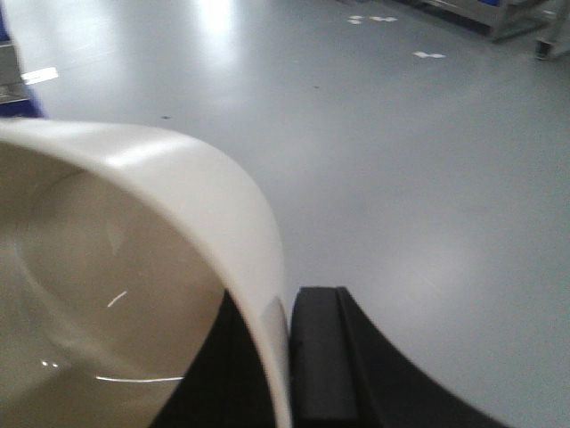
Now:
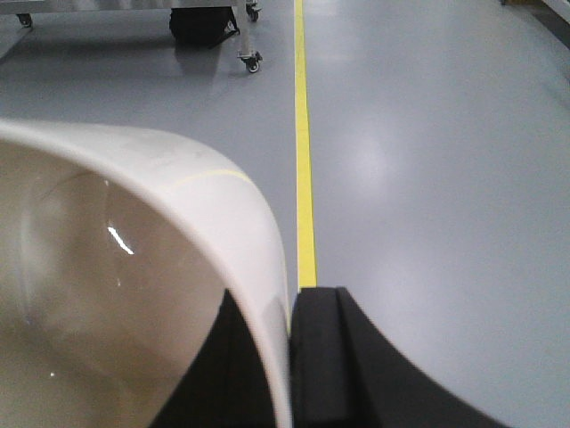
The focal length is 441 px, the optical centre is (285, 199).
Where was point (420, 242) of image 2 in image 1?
[531, 219]
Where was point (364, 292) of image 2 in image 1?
[467, 250]
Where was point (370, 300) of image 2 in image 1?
[472, 257]
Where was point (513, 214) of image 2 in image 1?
out of view
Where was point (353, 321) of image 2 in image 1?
on the gripper
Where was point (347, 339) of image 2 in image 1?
on the gripper
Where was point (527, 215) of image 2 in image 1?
out of view
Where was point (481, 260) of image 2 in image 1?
out of view
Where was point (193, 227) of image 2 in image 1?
moved
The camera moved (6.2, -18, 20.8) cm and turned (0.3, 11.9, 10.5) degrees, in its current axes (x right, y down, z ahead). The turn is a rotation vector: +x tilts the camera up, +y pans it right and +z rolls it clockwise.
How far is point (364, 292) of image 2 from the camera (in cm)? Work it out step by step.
Match in image 1: (467, 250)
Lens distortion: small
Without the rotation = (467, 250) rotated by (-0.3, -11.9, -10.5) degrees = (373, 225)
Disparity in y = 225 - 292 = -67 px
Pixels from centre = 225 - 199 = 26 px
Depth = (focal length * move down - pixels from centre * move ahead) / disparity = (441 * (-18) - 26 * 20.8) / (-67) = (-7938 - 540.8) / (-67) = -8478.8 / (-67) = 126.5 cm
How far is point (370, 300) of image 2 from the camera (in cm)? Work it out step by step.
Match in image 1: (472, 257)
Lens distortion: small
Without the rotation = (472, 257) rotated by (-0.3, -11.9, -10.5) degrees = (379, 231)
Disparity in y = 231 - 300 = -69 px
Pixels from centre = 231 - 199 = 32 px
Depth = (focal length * move down - pixels from centre * move ahead) / disparity = (441 * (-18) - 32 * 20.8) / (-69) = (-7938 - 665.6) / (-69) = -8603.6 / (-69) = 124.7 cm
